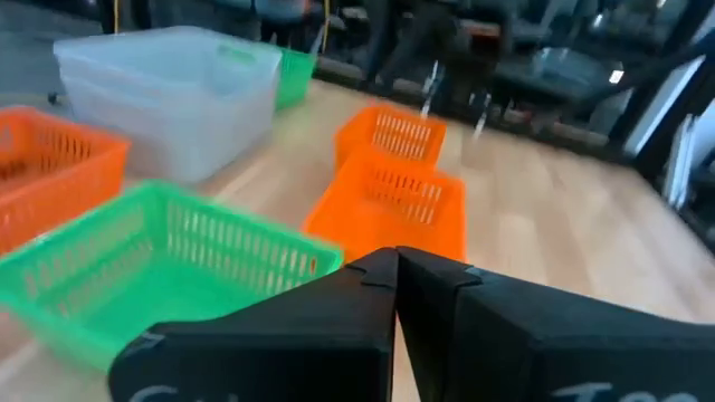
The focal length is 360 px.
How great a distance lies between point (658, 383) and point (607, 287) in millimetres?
393

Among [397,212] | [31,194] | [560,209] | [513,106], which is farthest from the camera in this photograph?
[513,106]

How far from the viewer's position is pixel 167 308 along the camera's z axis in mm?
232

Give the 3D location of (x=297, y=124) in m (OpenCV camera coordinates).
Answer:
(-0.093, -0.117, 0.533)

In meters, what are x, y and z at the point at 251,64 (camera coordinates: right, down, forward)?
(-0.139, -0.179, 0.461)

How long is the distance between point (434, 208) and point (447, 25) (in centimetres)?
17.3

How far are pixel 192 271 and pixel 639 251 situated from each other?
0.48 meters

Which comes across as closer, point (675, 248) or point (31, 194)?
point (31, 194)

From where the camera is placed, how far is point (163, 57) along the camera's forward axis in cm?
42.9

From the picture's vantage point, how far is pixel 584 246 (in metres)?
0.41

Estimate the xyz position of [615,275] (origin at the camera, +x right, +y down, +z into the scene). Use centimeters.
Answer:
(26.8, 7.6, 37.7)

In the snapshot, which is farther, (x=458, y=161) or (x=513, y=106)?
(x=513, y=106)

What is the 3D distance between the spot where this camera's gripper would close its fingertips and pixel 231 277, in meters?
0.18

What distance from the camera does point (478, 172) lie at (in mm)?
527

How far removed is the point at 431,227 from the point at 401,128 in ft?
0.60

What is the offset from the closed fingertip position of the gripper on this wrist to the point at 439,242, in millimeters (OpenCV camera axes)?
(65, 18, 234)

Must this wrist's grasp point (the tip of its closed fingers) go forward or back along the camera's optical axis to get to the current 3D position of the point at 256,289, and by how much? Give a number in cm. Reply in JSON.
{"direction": "forward", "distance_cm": 14.7}

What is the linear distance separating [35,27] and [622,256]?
380.0 cm

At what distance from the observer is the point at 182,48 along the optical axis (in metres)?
0.45

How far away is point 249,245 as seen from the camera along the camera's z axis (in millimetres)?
245

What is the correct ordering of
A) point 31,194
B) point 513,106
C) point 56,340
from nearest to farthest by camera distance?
point 56,340 → point 31,194 → point 513,106

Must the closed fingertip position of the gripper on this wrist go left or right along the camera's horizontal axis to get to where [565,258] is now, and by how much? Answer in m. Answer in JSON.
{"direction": "right", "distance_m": 0.210}

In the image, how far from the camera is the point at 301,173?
1.379 feet

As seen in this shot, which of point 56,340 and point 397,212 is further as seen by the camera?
point 397,212

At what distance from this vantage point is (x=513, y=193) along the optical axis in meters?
0.49

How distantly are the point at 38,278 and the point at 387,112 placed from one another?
408 mm

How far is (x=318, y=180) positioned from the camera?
41.4 centimetres
